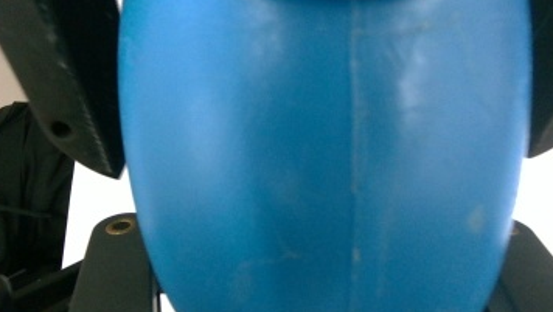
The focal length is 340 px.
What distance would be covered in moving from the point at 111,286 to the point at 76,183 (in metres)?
0.23

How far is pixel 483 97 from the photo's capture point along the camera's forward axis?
51 millimetres

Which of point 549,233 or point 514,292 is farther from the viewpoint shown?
point 549,233

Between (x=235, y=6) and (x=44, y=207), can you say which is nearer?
(x=235, y=6)

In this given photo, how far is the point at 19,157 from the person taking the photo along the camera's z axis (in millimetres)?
375

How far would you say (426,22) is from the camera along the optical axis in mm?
47

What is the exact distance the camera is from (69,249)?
9.50 inches

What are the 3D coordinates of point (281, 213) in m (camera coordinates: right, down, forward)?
(0.001, 0.009, 0.053)

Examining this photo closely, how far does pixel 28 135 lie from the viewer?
385 mm

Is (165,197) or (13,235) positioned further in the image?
(13,235)

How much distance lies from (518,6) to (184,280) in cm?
6.9

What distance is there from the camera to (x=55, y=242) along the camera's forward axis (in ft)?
1.24

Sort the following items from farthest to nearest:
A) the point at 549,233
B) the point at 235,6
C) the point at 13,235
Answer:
the point at 13,235
the point at 549,233
the point at 235,6

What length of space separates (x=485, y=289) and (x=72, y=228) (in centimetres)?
26.8

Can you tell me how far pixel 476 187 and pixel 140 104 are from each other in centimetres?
5.5

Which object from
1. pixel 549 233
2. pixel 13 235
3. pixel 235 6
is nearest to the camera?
pixel 235 6

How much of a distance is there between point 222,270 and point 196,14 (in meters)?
0.04

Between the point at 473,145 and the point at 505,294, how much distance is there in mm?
33

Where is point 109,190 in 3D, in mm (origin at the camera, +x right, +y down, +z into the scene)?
(-131, 27, 257)

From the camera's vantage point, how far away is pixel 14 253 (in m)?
0.36

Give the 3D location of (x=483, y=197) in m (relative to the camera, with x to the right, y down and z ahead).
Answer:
(0.033, 0.007, 0.056)

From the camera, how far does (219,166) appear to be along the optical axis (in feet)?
0.17

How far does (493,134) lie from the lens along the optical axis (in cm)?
5.3
